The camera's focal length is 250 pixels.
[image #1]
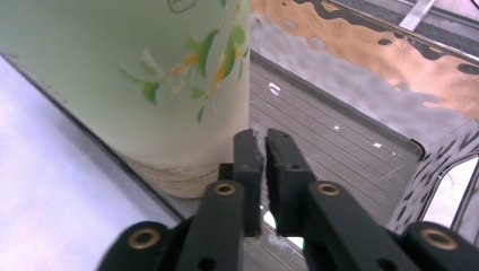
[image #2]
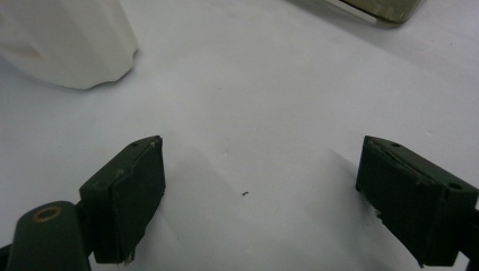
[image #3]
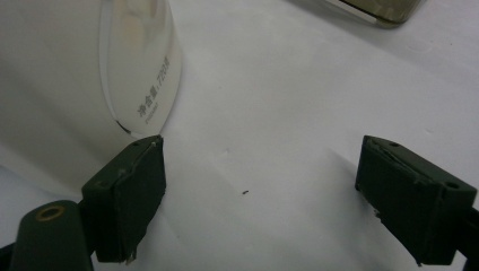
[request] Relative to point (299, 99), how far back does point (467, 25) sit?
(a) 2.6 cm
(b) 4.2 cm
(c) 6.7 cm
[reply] a
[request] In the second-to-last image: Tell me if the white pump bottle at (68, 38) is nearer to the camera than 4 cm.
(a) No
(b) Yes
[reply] a
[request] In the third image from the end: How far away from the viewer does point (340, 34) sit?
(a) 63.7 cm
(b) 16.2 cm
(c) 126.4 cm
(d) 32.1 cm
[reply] b
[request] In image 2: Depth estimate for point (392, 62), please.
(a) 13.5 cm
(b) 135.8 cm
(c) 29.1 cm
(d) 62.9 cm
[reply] a
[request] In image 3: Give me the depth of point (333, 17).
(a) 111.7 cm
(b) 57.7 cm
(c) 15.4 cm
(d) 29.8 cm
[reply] c
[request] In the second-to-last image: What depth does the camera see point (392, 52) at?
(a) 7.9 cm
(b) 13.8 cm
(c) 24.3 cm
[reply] b
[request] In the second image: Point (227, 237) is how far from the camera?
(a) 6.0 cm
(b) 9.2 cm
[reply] b
